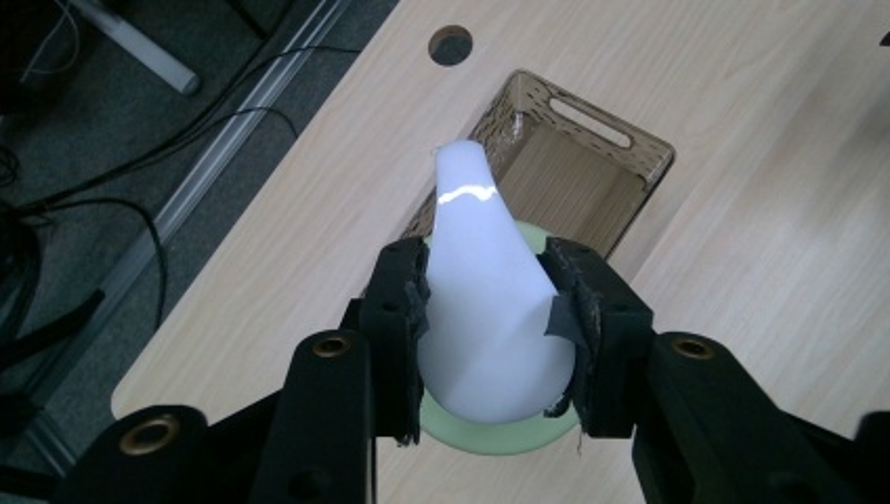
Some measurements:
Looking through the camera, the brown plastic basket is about 0.451m away.
